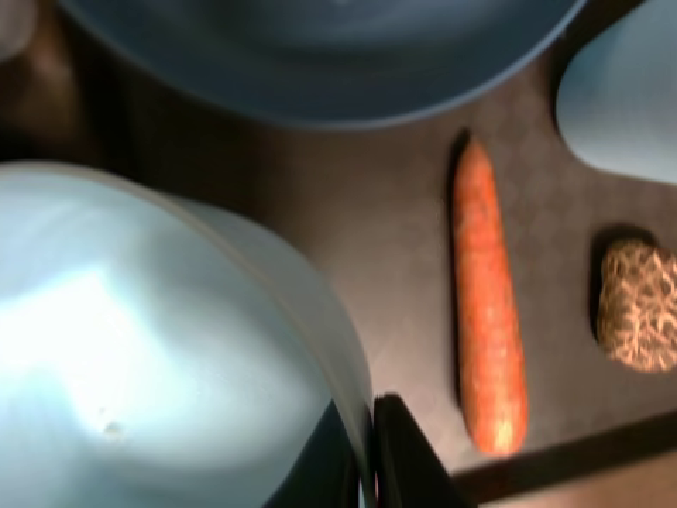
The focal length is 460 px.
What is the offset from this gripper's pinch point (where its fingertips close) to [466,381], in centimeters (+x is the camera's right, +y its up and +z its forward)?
(4.9, -2.0, 9.6)

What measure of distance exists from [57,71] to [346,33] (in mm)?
111

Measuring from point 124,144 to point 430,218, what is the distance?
0.128m

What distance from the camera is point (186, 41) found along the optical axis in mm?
161

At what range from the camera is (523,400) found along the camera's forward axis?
0.188 meters

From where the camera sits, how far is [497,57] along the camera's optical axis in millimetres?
149

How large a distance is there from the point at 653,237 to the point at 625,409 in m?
0.088

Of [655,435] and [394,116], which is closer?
[394,116]

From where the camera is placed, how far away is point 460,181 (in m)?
0.183

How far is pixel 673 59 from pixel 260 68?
0.131m

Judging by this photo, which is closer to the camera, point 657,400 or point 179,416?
point 179,416

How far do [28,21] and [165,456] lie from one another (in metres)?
0.164

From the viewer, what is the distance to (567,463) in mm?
214

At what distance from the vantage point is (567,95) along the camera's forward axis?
0.180 meters

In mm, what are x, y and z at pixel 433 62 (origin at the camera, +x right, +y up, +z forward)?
(35, 70, 165)

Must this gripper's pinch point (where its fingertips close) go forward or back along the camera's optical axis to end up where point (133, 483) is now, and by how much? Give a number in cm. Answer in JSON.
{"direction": "forward", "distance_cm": 3.0}

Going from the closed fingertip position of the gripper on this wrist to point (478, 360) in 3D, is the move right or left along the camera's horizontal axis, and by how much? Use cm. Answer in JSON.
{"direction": "right", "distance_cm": 5.2}

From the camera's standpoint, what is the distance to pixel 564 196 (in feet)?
0.657

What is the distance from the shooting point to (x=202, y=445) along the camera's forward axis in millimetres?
127

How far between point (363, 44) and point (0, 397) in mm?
161

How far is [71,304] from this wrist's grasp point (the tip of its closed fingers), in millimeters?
79

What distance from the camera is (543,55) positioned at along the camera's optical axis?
0.190 metres

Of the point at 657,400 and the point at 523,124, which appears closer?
the point at 523,124

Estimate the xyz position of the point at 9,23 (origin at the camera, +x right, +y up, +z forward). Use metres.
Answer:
(-0.121, 0.085, 0.175)

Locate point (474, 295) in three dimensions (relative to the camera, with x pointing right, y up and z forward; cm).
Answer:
(5.5, -1.7, 18.2)

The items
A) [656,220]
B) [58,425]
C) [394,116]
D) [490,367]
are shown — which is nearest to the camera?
[58,425]

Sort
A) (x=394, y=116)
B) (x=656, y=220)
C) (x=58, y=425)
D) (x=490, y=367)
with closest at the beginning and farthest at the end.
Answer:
(x=58, y=425)
(x=394, y=116)
(x=490, y=367)
(x=656, y=220)
